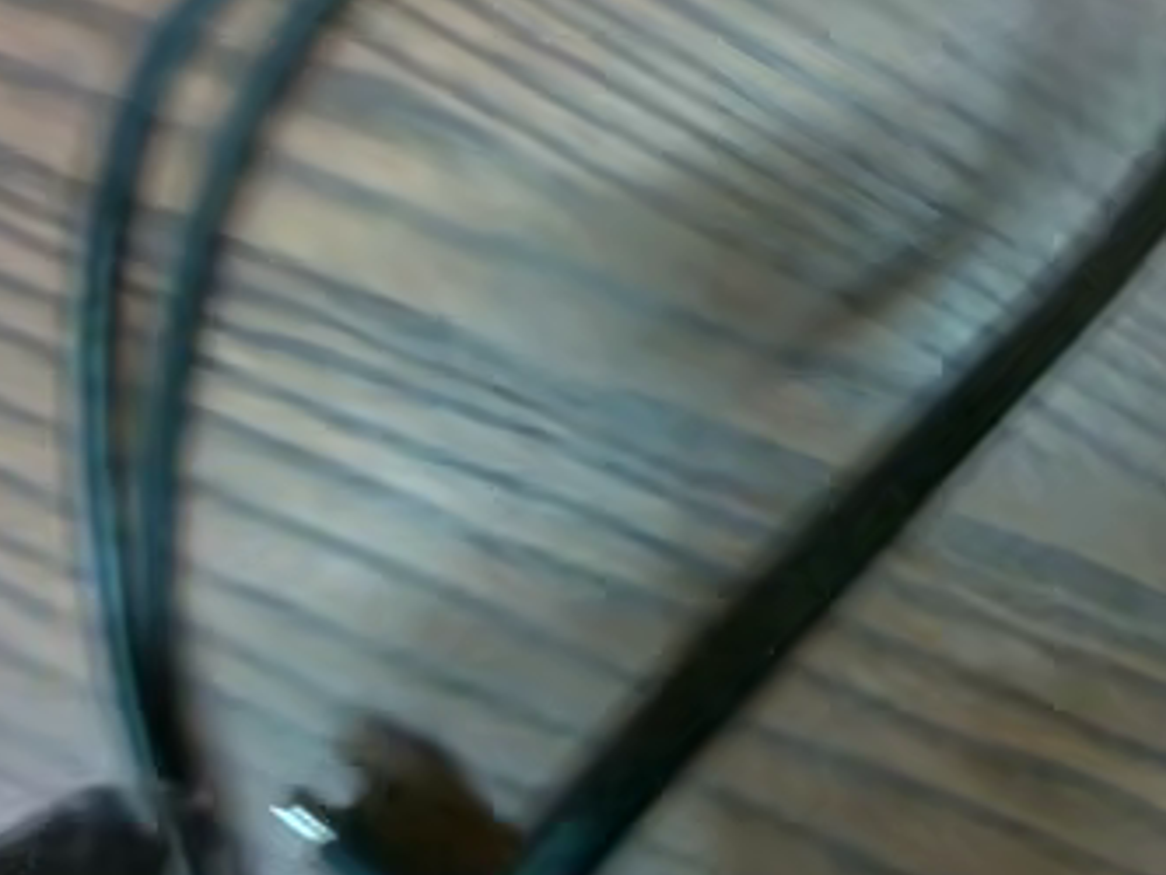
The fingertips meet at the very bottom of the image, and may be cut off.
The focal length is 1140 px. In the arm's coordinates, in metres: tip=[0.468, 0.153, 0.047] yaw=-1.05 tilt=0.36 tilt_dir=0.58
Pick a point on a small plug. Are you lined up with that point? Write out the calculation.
Small plug: pixel (386, 862)
Where the gripper would land: (717, 684)
Offset right in the picture ~ -0.043 m
Offset up in the picture ~ -0.024 m
Picture right, in the arm's axes = (cos(yaw), sin(yaw)) = (cos(-1.05), sin(-1.05)) = (0.498, -0.867)
Picture up, in the arm's axes = (-sin(yaw), cos(yaw)) = (0.867, 0.498)
Move = offset right * picture right + offset up * picture up = -0.043 * (0.498, -0.867) + (-0.024) * (0.867, 0.498) = (-0.042, 0.025) m
Goal = tip + move = (0.468, 0.153) + (-0.042, 0.025) = (0.426, 0.178) m
Length of the move = sqrt((-0.042)**2 + 0.025**2) = 0.049 m
Lined up (within 0.02 m)? 0.049 >= 0.02, so no
